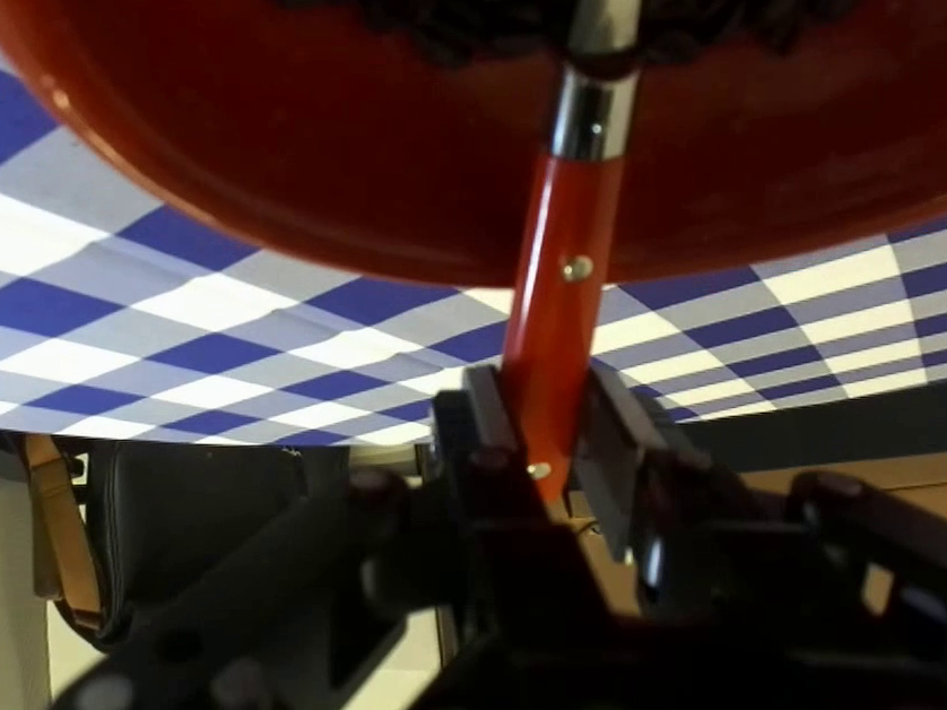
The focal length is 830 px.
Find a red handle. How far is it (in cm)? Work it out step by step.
Pixel: (579, 187)
Endpoints: (509, 315), (592, 331)
Apparent size = sqrt((592 - 509)**2 + (331 - 315)**2) = 85 px
True size ~ 1.4 cm
Depth = focal length * true size / apparent size = 830 * 1.4 / 85 = 13.7 cm
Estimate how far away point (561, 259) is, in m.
0.133
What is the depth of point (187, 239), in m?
0.252
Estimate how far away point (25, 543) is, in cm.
126.0
